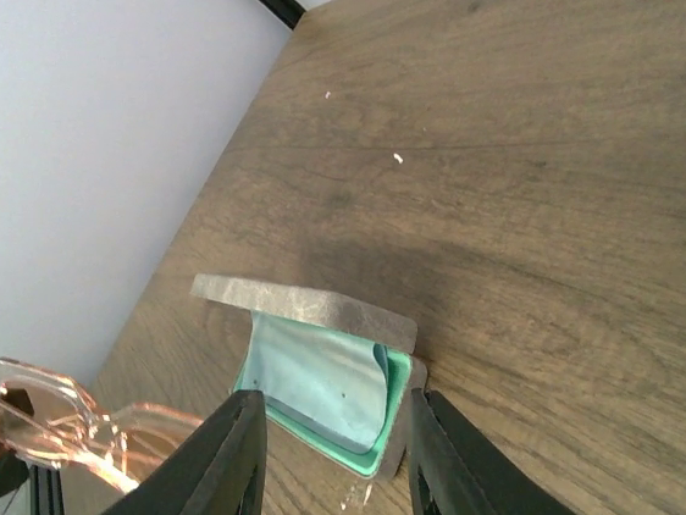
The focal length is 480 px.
the spot at <5, 186> distance from viewpoint: 23.1 in
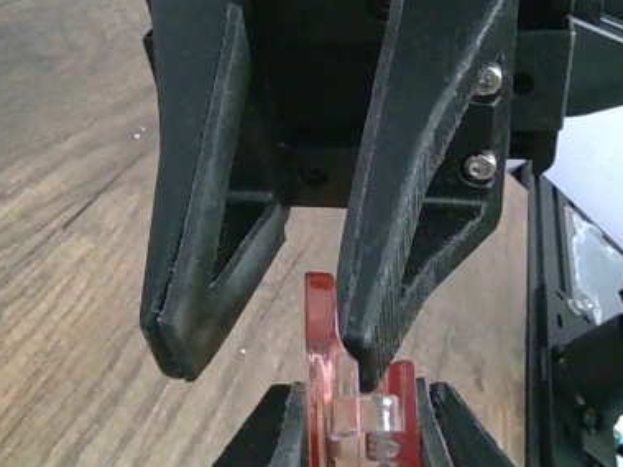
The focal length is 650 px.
the spot at <449, 267> distance from viewpoint: 5.1 in
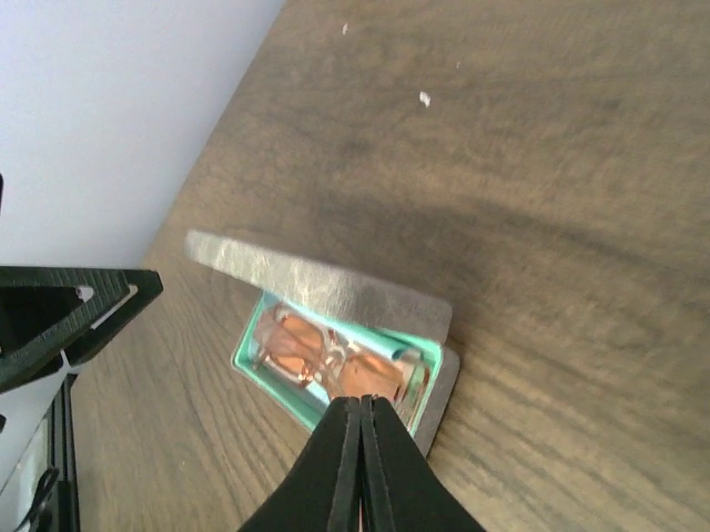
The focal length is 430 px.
the spot at <564, 157> distance from viewpoint: 7.7 in
